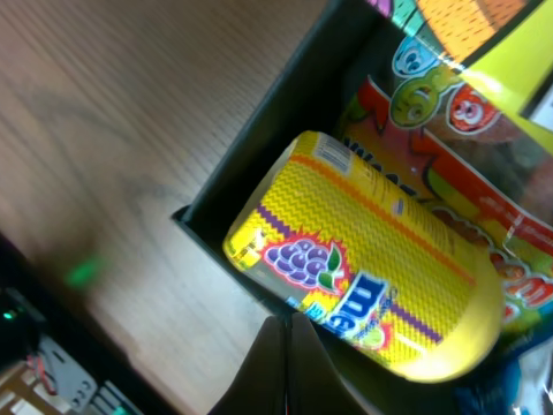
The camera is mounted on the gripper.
Tell me how far into the scene the spot at pixel (365,345) sits, measured from the camera. A rough figure will do. Tell me briefly. Answer: Approximately 0.13 m.
Tell me how far into the scene the spot at pixel (278,283) sits, measured from the camera. A rough figure will do. Tell me briefly. Answer: Approximately 0.12 m.
Tell me how far into the scene the spot at pixel (411,259) sits, measured from the camera. A rough figure will do. Tell me briefly. Answer: Approximately 0.12 m.
